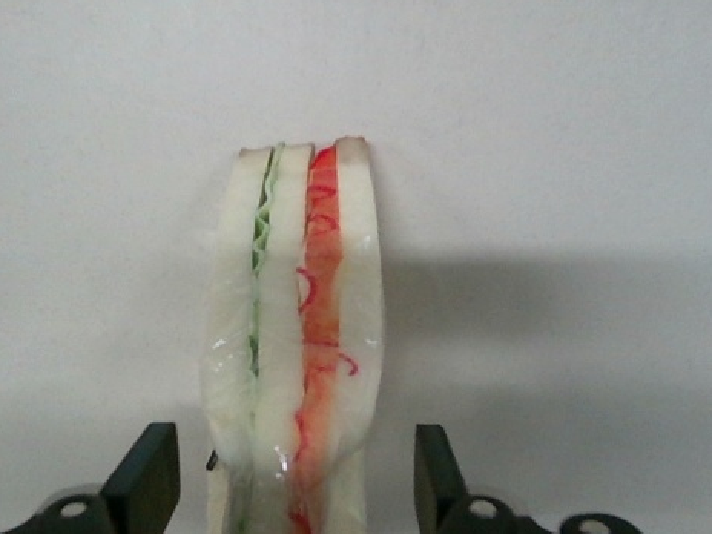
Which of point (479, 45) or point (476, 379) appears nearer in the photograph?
point (479, 45)

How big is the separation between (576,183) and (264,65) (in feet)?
0.392

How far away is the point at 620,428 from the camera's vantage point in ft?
0.768

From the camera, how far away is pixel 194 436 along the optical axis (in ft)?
0.760

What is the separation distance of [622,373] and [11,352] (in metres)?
0.234

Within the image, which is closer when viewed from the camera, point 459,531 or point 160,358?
point 459,531

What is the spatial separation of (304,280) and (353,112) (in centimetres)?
7.2

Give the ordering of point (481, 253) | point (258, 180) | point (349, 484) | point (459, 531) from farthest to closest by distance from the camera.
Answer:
point (481, 253) > point (258, 180) > point (349, 484) > point (459, 531)

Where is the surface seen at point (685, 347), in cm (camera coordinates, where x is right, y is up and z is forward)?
(12.5, -3.1, 22.9)

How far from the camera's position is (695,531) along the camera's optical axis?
0.243 meters

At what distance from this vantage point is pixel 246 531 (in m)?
0.141

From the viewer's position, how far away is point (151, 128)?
21.0 centimetres

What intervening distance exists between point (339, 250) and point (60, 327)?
4.75 inches

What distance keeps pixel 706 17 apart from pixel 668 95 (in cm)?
2.9

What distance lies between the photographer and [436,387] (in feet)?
0.753

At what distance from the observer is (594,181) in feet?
0.710

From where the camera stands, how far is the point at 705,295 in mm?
225

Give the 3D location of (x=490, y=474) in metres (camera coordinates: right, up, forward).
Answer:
(0.053, -0.082, 0.237)

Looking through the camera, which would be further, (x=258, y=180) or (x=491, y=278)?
(x=491, y=278)

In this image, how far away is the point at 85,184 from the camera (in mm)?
213

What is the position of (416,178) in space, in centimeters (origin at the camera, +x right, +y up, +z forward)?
(2.2, 3.2, 21.5)

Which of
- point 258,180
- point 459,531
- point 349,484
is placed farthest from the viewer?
point 258,180

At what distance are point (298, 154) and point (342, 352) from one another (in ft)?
0.254
